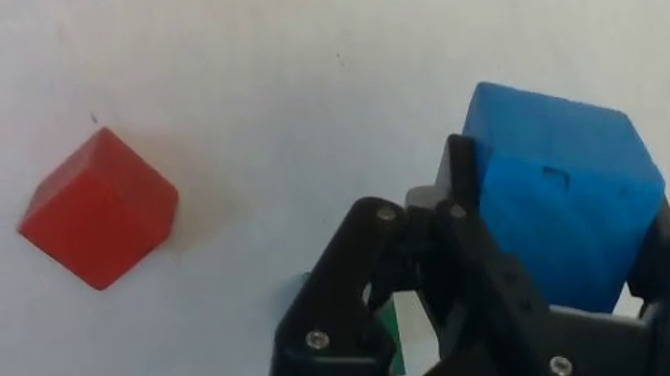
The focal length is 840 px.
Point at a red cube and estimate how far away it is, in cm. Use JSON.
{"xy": [97, 208], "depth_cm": 39.6}
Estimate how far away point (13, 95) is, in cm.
41.0
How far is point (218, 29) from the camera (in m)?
0.407
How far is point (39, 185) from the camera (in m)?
0.434
